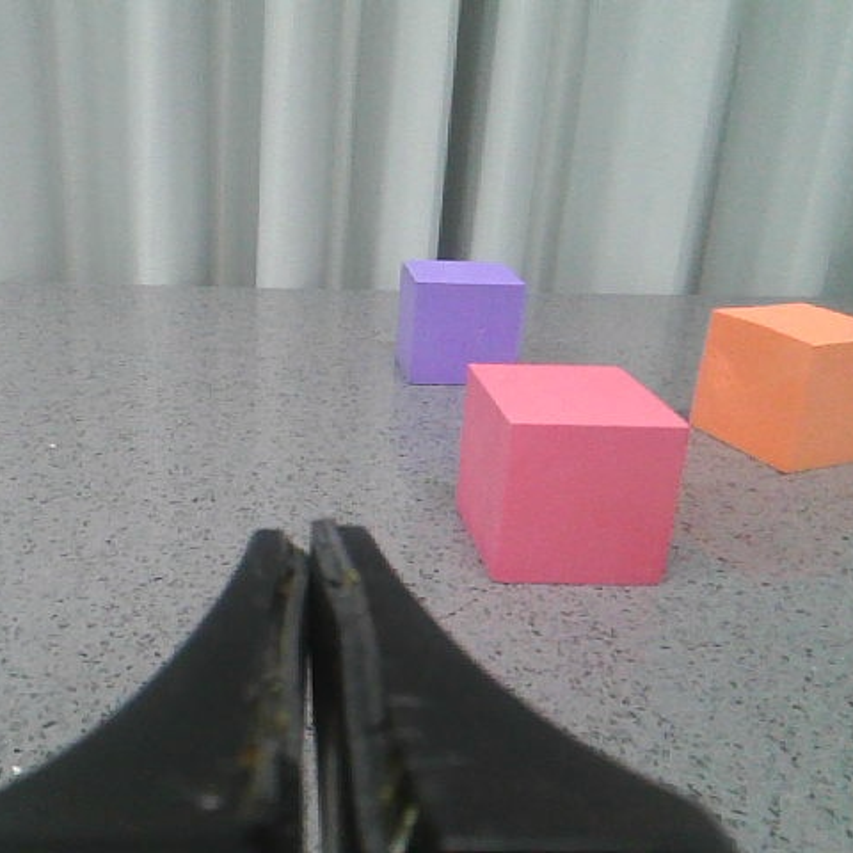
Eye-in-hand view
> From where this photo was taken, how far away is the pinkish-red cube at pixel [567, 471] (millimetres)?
290 mm
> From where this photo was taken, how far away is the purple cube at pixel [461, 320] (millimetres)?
485 mm
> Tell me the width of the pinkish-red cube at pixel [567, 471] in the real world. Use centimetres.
8.1 cm
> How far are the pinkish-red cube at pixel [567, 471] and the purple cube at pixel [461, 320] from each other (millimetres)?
205 mm
